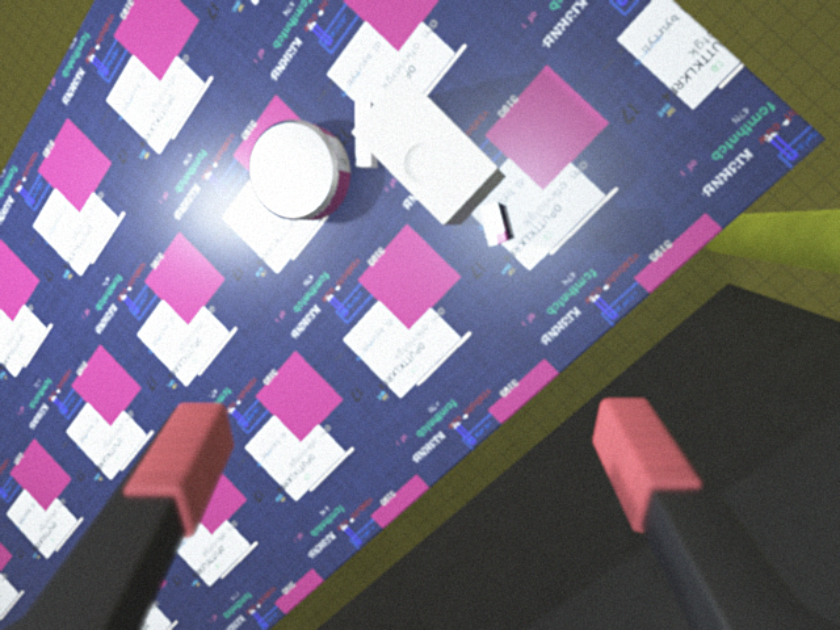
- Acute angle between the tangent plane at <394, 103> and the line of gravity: 90°
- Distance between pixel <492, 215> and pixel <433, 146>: 6.6 centimetres
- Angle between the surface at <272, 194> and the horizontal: 0°
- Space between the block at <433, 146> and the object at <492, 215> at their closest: 1.0 centimetres
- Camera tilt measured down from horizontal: 72°
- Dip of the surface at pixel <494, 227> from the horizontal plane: 1°
